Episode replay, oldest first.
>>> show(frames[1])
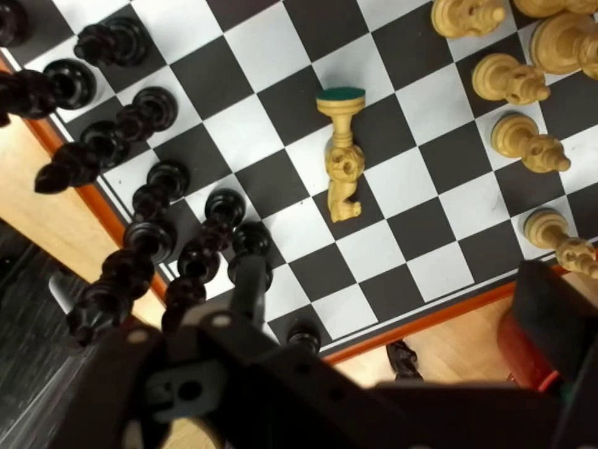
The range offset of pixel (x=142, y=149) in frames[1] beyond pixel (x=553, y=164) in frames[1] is 0.061 metres.
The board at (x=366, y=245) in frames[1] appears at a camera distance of 0.331 metres.
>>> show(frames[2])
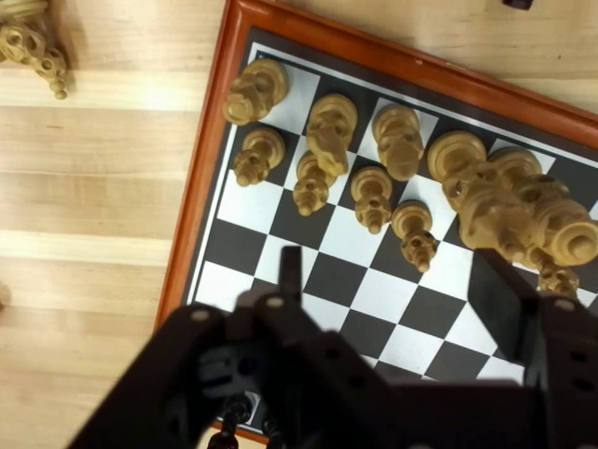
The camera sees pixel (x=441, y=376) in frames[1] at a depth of 0.408 metres.
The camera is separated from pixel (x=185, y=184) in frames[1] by 0.304 metres.
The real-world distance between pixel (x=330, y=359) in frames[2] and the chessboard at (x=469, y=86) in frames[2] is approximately 0.235 metres.
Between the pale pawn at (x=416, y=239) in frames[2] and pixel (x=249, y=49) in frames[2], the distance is 0.154 metres.
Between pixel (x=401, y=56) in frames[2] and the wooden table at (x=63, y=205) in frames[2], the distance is 0.280 metres.
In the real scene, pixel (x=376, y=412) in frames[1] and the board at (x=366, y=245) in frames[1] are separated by 0.259 metres, point to point.
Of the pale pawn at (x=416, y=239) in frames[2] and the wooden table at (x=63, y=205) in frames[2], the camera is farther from the wooden table.
